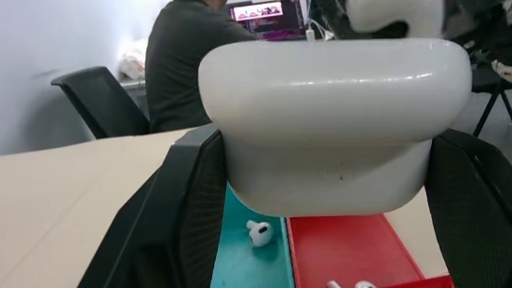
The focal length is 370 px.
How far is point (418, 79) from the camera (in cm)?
7.2
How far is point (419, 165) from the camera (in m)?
0.088
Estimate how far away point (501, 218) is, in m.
0.061
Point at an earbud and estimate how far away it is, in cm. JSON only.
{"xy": [262, 230], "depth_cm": 32.5}
